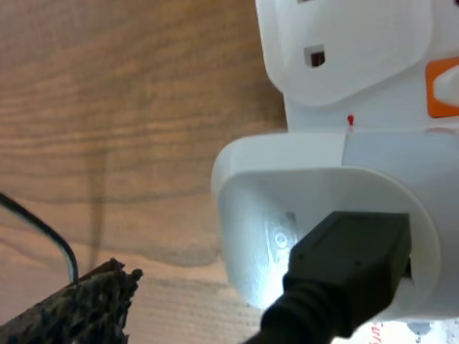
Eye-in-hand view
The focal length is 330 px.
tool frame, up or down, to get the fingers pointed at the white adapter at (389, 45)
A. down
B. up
B. up
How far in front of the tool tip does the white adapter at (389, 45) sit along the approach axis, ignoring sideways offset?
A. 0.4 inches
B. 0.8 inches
B. 0.8 inches
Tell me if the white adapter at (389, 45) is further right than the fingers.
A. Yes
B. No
A. Yes
